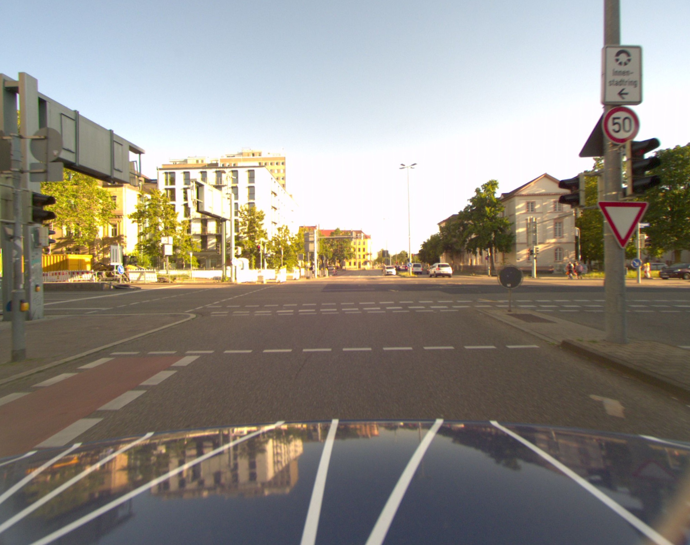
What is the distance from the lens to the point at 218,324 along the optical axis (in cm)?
860

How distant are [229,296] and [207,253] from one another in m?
40.3

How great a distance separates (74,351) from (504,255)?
59758mm

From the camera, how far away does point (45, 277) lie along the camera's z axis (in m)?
24.6

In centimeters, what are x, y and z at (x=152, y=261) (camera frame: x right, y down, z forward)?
(-3193, -184, 4973)

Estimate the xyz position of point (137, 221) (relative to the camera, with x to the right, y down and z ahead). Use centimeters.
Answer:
(-2888, -699, 4149)

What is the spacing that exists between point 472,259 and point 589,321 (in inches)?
2695

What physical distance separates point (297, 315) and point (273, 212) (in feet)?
164

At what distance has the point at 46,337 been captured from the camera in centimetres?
740

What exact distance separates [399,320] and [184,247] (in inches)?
1622

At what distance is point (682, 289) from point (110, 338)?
26.6 metres

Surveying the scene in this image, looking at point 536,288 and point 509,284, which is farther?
point 536,288

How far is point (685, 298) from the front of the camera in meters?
13.8

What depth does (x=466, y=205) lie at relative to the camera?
180 feet

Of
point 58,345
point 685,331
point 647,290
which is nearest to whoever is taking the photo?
point 58,345

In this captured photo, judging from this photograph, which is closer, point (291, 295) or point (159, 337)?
point (159, 337)

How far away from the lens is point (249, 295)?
1612cm

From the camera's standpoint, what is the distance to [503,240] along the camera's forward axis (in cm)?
4860

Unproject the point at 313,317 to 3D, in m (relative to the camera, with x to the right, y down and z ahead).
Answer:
(-0.99, 1.36, 9.36)

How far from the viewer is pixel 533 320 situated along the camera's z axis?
8545 millimetres

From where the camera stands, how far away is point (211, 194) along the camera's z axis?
66.2 ft

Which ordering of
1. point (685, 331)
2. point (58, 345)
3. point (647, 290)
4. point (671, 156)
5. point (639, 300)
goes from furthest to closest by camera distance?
point (671, 156) > point (647, 290) > point (639, 300) > point (685, 331) > point (58, 345)

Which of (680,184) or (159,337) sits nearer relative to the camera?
(159,337)
